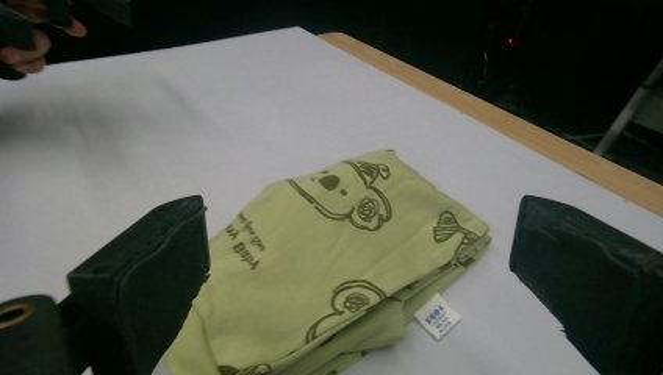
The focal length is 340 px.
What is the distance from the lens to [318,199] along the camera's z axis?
0.745ft

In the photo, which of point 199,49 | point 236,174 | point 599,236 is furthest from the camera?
point 199,49

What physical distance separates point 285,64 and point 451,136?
0.28 m

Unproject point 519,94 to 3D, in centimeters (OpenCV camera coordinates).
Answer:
(102.5, -50.4, 183.3)

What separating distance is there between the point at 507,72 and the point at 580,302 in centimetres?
208.4

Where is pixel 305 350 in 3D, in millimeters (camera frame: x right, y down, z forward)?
(-12, 81, 168)

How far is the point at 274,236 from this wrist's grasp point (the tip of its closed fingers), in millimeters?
101

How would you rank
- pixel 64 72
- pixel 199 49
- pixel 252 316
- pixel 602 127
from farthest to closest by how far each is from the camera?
pixel 602 127 → pixel 199 49 → pixel 64 72 → pixel 252 316

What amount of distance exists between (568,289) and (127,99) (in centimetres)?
48.2

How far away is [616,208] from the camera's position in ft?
1.06

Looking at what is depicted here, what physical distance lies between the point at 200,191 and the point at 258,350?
0.17 m

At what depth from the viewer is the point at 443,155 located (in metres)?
0.37

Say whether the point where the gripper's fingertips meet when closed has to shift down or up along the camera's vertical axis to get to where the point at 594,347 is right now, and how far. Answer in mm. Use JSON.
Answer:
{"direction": "down", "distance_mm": 25}

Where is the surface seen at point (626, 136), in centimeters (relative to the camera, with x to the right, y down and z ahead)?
(146.9, -25.3, 167.8)

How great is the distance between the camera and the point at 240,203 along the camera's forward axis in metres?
0.29

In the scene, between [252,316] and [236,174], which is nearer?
[252,316]

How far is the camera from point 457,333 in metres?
0.22

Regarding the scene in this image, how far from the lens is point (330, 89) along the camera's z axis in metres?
0.47

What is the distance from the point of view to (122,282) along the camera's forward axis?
5.5 cm

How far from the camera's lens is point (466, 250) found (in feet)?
0.83

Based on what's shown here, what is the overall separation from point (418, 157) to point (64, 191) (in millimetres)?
332

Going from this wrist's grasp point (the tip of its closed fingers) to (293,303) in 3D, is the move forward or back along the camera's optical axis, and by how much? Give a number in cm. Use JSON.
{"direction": "forward", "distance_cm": 7.2}

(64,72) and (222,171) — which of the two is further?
(64,72)

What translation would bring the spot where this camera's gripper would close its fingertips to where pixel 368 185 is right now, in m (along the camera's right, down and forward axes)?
(0.018, -0.008, 0.137)

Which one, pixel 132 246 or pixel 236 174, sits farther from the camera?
pixel 236 174

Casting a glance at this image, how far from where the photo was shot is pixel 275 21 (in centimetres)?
77.8

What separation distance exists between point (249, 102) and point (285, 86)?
0.06 meters
